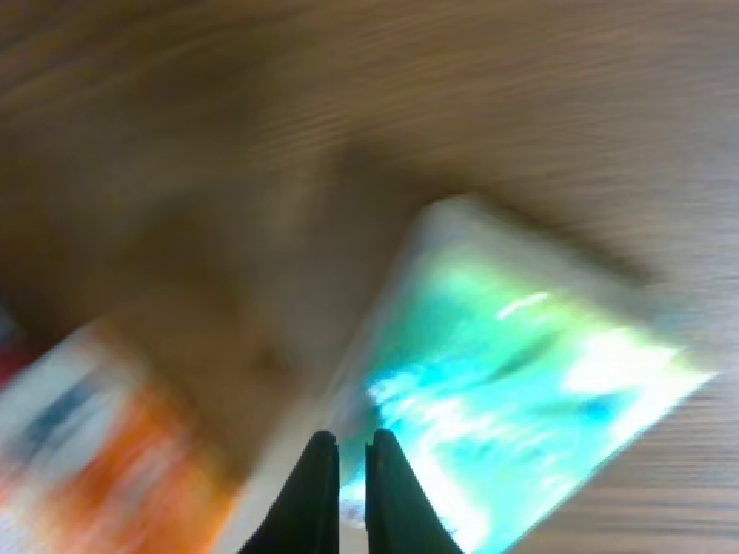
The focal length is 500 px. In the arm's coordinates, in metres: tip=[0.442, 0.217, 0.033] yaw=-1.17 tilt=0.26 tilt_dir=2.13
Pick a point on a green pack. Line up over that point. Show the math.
Green pack: at (518, 385)
Going straight down, the gripper lands at: (382, 347)
Error right in the picture ≈ 0.031 m
Error up in the picture ≈ 0.011 m (measured parallel to the ground, though from here the point appears below the landing spot)
Picture right, in the arm's axes = (cos(yaw), sin(yaw)) = (cos(-1.17), sin(-1.17)) = (0.390, -0.921)
Picture up, in the arm's axes = (-sin(yaw), cos(yaw)) = (0.921, 0.390)
Move = error right × picture right + error up × picture up = 0.031 × (0.390, -0.921) + 0.011 × (0.921, 0.390) = (0.022, -0.024) m
New position = tip + move = (0.442, 0.217) + (0.022, -0.024) = (0.464, 0.193) m
Length of the move = √(0.022² + (-0.024)²) = 0.033 m
Lined up before moving (within 0.02 m)? 0.033 ≥ 0.02, so no
